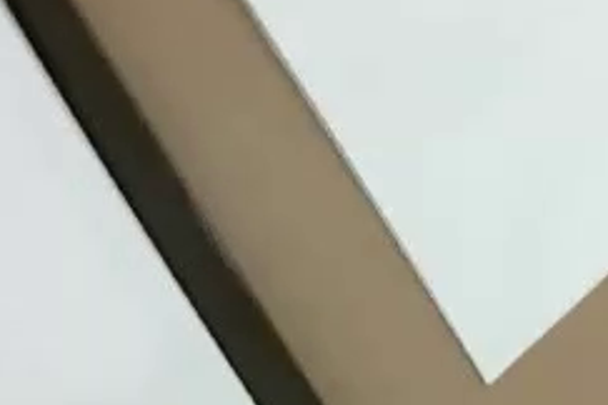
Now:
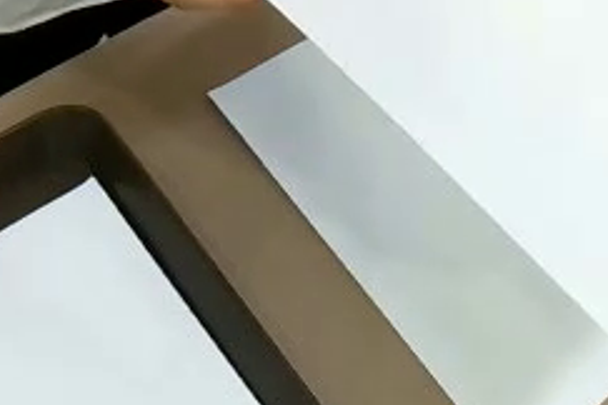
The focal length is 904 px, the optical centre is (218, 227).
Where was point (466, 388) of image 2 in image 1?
[424, 261]
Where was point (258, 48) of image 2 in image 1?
out of view
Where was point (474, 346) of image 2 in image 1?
[438, 208]
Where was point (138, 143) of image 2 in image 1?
out of view
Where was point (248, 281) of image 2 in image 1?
[167, 101]
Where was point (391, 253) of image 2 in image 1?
[350, 79]
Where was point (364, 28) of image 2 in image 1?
out of view
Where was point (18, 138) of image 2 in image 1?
out of view
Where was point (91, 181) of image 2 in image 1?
out of view
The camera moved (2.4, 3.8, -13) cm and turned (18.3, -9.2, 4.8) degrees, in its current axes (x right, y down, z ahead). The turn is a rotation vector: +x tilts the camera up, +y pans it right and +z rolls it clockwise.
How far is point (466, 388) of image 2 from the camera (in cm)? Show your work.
Same point in image 1: (424, 261)
Lens distortion: too large to triangulate
Depth by eye ~ 49.6 cm
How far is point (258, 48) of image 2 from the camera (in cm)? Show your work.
Same point in image 1: out of view, so can't triangulate
Depth by eye ~ 57.6 cm
